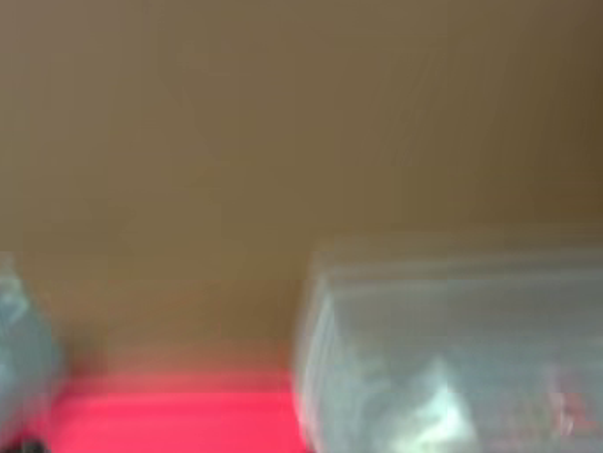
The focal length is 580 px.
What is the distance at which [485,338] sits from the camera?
526mm

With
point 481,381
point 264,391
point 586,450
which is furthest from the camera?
point 264,391

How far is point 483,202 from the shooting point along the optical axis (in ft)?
2.198

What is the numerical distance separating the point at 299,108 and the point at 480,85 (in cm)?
19.4

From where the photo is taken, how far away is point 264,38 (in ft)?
1.987

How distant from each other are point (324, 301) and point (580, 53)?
37.0cm

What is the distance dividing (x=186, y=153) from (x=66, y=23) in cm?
17.8

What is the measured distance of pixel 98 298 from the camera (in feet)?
2.427

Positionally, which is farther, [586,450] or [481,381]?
[481,381]

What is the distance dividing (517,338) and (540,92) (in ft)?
0.866

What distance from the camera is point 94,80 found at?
645mm

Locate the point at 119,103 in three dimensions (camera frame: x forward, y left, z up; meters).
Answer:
(0.656, 0.201, 0.136)

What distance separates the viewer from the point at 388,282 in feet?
1.654

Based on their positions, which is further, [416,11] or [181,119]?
[181,119]

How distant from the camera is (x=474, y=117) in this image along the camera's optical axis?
62.3 centimetres

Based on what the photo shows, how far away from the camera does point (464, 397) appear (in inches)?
18.94

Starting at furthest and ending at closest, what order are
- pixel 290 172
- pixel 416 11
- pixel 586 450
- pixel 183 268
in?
pixel 183 268 > pixel 290 172 > pixel 416 11 > pixel 586 450

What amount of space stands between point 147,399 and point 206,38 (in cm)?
36.9

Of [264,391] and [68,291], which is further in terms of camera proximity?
[68,291]

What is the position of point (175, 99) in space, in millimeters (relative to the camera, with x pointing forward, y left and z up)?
(647, 137, 138)

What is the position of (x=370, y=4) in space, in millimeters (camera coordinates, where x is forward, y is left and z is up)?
(579, -70, 220)

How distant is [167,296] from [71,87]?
0.861 feet

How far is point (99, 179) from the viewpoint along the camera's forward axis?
704 mm
